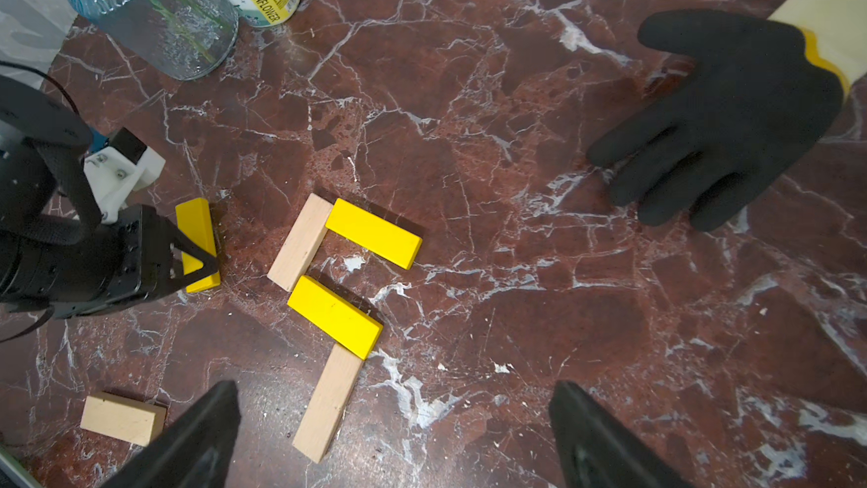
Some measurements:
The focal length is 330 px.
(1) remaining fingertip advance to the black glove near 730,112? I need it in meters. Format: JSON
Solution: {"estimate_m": 0.199}
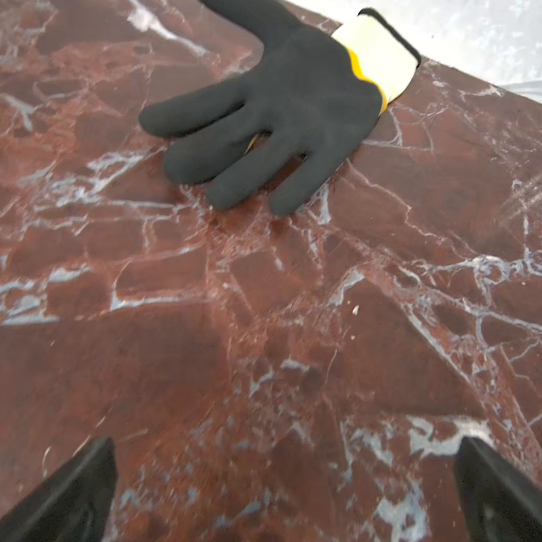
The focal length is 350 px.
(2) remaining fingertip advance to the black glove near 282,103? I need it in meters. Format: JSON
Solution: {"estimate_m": 0.182}
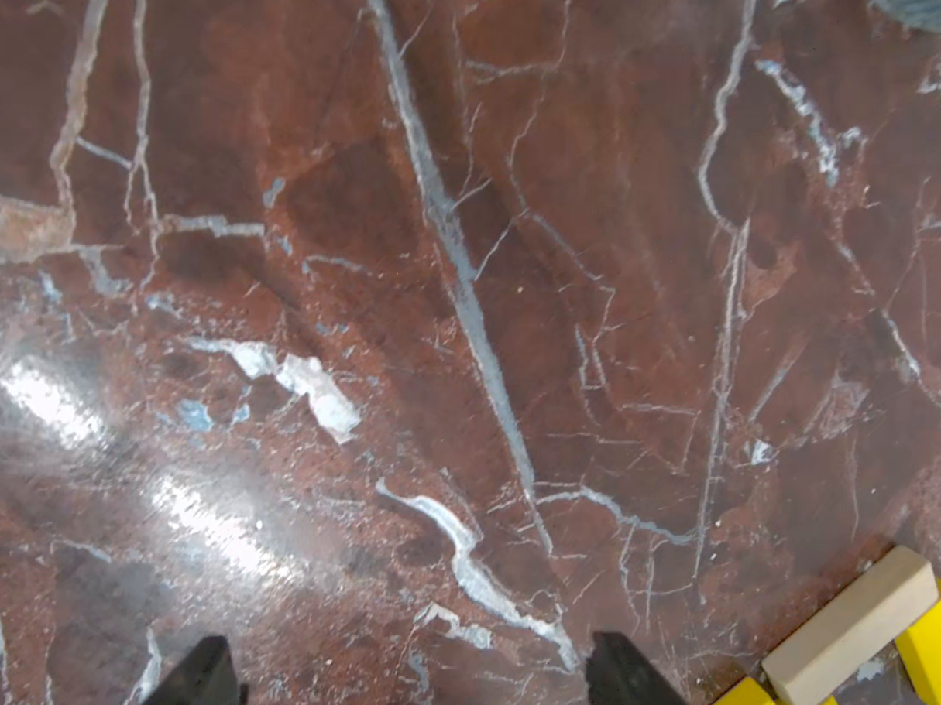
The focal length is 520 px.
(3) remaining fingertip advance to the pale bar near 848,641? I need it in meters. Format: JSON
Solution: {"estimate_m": 0.102}
